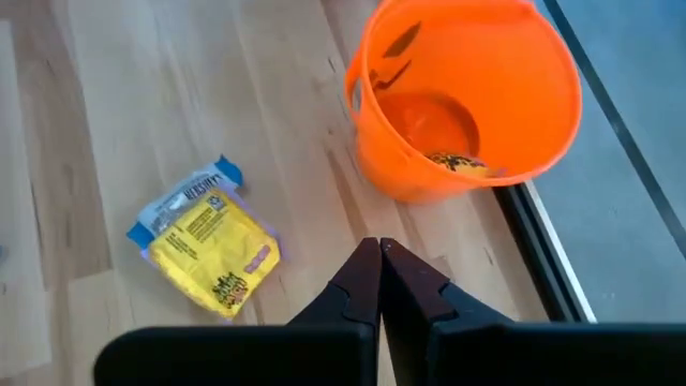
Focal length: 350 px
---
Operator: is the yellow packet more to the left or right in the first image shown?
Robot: Left
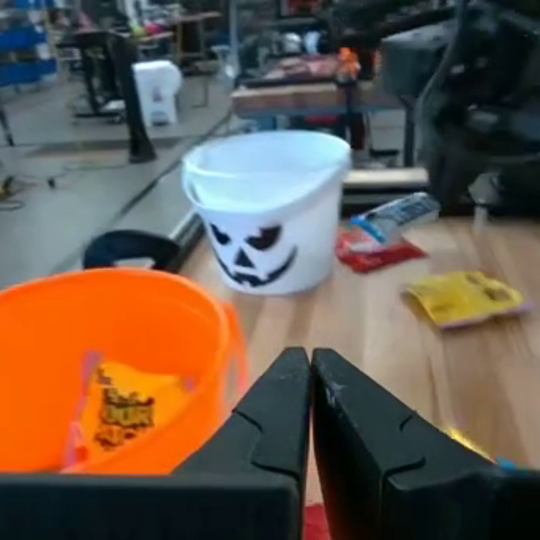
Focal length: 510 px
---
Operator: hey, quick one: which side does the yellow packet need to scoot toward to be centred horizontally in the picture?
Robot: Left
